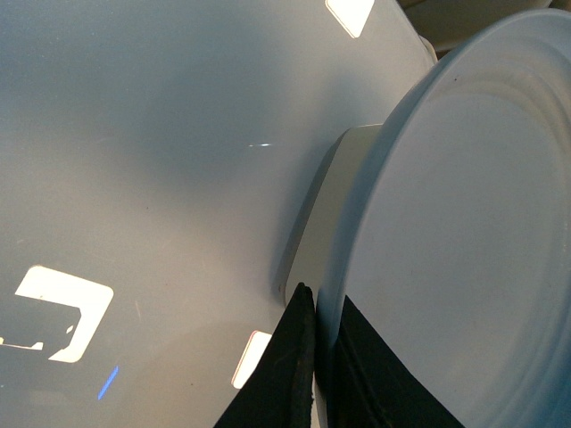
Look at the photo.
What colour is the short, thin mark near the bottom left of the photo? blue
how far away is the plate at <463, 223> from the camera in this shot 14.4 cm
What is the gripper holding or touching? a white plate
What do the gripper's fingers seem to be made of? black plastic or rubber
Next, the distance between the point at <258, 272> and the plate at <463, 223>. 27.7 cm
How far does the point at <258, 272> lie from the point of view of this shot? 39.5 cm
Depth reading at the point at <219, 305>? 37.0 cm
